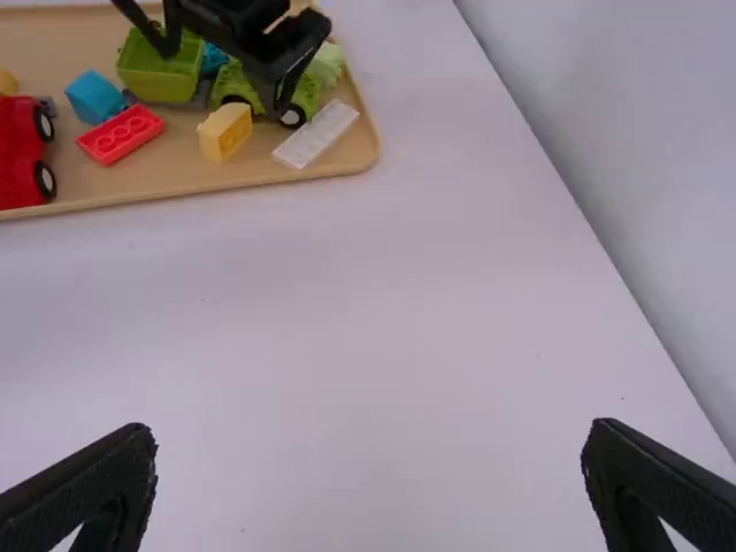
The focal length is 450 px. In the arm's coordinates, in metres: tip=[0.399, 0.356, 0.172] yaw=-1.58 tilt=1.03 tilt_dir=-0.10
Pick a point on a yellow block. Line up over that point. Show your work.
Yellow block: pixel (225, 129)
Spot straight below the gripper: (322, 524)
Gap right in the picture ≈ -0.097 m
Gap up in the picture ≈ 0.286 m
Picture right, in the arm's axes = (cos(yaw), sin(yaw)) = (cos(-1.58), sin(-1.58)) = (-0.009, -1.000)
Picture up, in the arm's axes = (-sin(yaw), cos(yaw)) = (1.000, -0.009)
Move = gap right · picture right + gap up · picture up = -0.097 · (-0.009, -1.000) + 0.286 · (1.000, -0.009) = (0.287, 0.094) m
New position = tip + move = (0.399, 0.356) + (0.287, 0.094) = (0.686, 0.450) m
Distance to move = √(0.287² + 0.094²) = 0.302 m
Lined up before the move (within 0.02 m)? 0.302 ≥ 0.02, so no
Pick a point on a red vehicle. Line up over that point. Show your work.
Red vehicle: pixel (27, 127)
Spot straight below the gripper: (322, 524)
Gap right in the picture ≈ -0.239 m
Gap up in the picture ≈ 0.260 m
Picture right, in the arm's axes = (cos(yaw), sin(yaw)) = (cos(-1.58), sin(-1.58)) = (-0.009, -1.000)
Picture up, in the arm's axes = (-sin(yaw), cos(yaw)) = (1.000, -0.009)
Move = gap right · picture right + gap up · picture up = -0.239 · (-0.009, -1.000) + 0.260 · (1.000, -0.009) = (0.262, 0.237) m
New position = tip + move = (0.399, 0.356) + (0.262, 0.237) = (0.661, 0.593) m
Distance to move = √(0.262² + 0.237²) = 0.353 m
Lined up before the move (within 0.02 m)? 0.353 ≥ 0.02, so no
